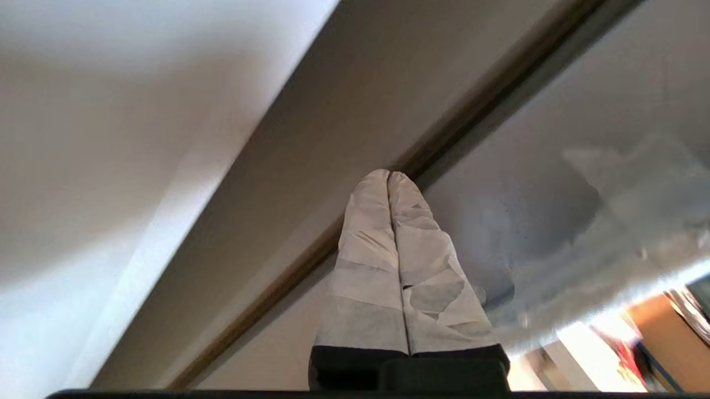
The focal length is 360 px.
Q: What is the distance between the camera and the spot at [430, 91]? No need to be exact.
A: around 15 cm
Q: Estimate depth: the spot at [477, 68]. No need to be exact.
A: around 14 cm
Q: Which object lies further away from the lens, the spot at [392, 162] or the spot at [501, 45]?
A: the spot at [392, 162]
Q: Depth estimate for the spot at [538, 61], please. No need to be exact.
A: around 14 cm
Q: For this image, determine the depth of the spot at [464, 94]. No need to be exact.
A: around 15 cm
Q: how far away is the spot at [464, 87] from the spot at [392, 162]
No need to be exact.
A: around 4 cm
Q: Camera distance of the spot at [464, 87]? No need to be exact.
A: around 15 cm
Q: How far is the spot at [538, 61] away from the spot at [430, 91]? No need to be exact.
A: around 4 cm
